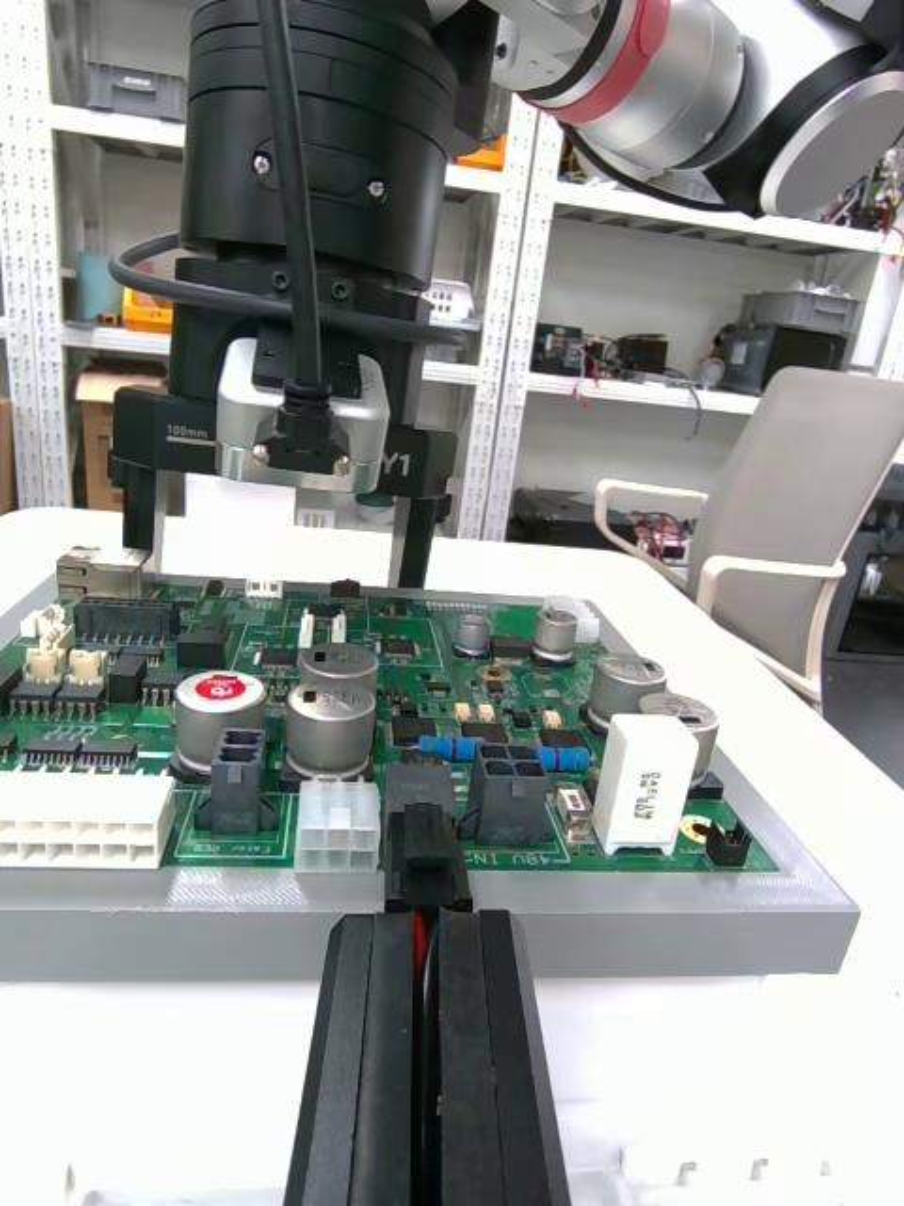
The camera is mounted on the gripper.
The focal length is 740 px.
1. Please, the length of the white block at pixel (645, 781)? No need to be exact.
3 cm
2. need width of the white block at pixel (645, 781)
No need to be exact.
2 cm
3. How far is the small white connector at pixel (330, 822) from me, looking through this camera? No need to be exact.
14 cm
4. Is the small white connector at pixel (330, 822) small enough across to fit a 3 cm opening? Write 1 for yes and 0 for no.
1
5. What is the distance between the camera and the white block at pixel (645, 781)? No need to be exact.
15 cm
